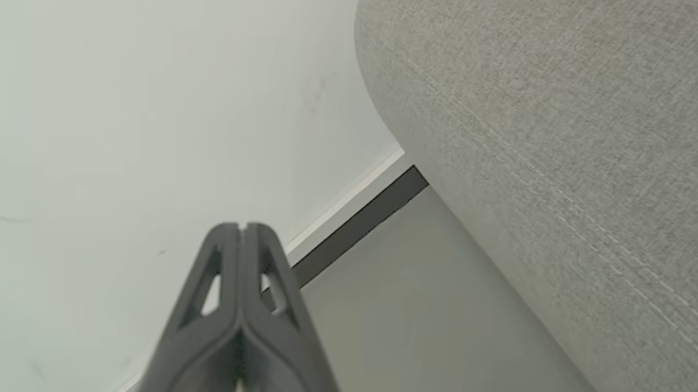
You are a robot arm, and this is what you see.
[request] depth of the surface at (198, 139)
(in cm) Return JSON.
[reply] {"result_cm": 61.5}
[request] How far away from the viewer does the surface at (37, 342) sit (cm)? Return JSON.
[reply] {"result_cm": 70.8}
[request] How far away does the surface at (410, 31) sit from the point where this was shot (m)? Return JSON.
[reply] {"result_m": 0.354}
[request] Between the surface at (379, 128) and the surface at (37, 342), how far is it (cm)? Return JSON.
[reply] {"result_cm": 51.9}
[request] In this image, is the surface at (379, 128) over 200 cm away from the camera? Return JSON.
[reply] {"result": false}
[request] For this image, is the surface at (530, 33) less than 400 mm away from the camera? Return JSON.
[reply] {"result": true}
